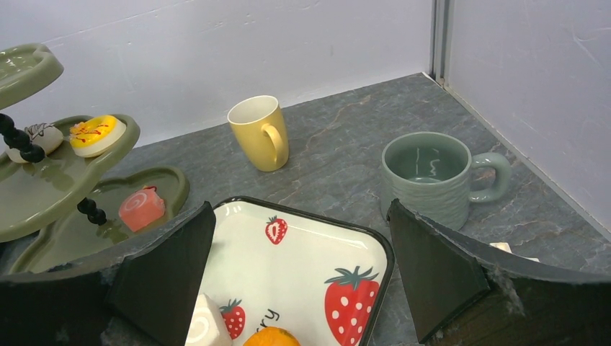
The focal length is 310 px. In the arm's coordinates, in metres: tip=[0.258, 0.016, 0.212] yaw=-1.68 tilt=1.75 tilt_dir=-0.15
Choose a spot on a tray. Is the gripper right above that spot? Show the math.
Tray: pixel (274, 263)
Where the gripper would land: below the image
Error right in the image ~ -0.081 m
Error up in the image ~ 0.112 m
Image right, in the arm's axes = (cos(yaw), sin(yaw)) = (cos(-1.68), sin(-1.68)) = (-0.109, -0.994)
Image up, in the arm's axes = (-sin(yaw), cos(yaw)) = (0.994, -0.109)
Move = error right * image right + error up * image up = -0.081 * (-0.109, -0.994) + 0.112 * (0.994, -0.109) = (0.120, 0.068) m
Goal = tip + move = (0.258, 0.016) + (0.120, 0.068) = (0.378, 0.084) m
Distance to move = sqrt(0.120**2 + 0.068**2) = 0.138 m
Lined up (within 0.02 m)? 0.138 >= 0.02, so no
